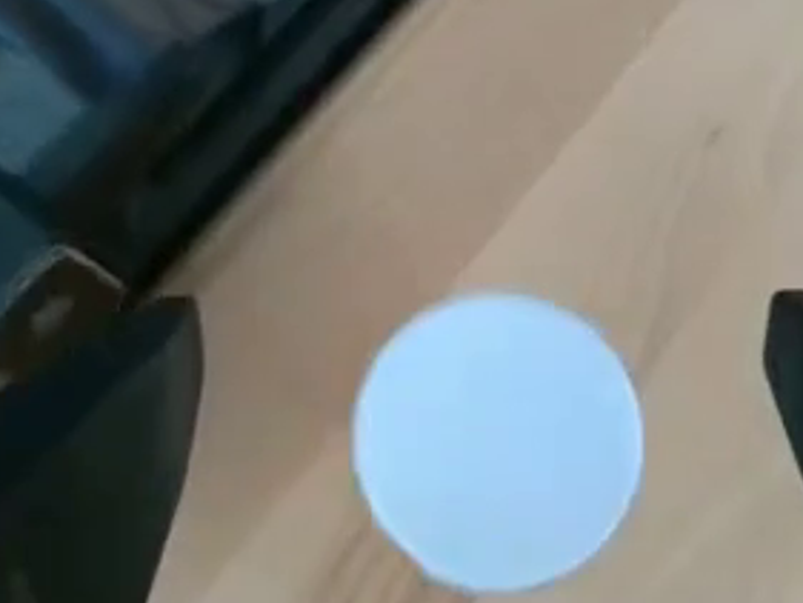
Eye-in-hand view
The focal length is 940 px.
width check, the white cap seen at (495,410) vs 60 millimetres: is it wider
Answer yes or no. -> no
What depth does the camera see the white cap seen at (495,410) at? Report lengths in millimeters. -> 144
